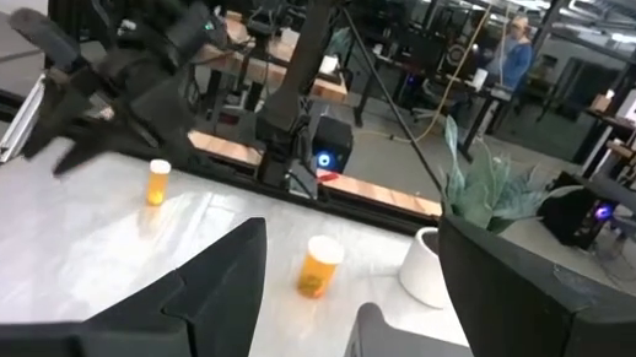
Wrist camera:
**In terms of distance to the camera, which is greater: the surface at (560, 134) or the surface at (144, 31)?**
The surface at (560, 134)

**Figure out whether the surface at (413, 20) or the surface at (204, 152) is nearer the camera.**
The surface at (204, 152)

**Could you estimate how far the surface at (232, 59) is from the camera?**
175.7 cm

